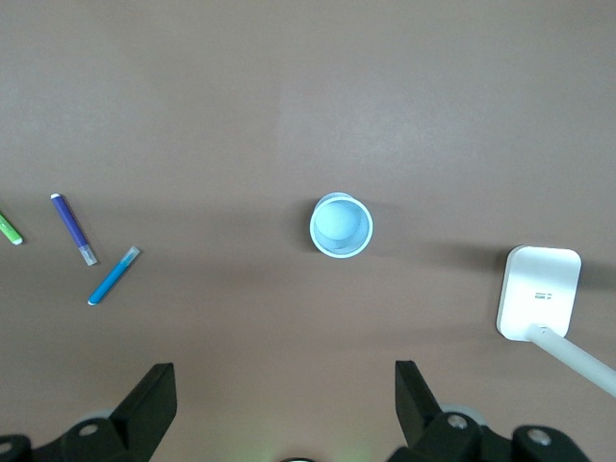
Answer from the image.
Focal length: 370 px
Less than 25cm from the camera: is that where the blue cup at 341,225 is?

No

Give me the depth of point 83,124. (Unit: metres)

Approximately 0.606m.

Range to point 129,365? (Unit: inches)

It's 27.0in away.

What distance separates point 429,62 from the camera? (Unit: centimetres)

Around 57.9cm.

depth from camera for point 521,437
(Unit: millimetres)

It's about 96mm away.

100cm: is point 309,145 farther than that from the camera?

No

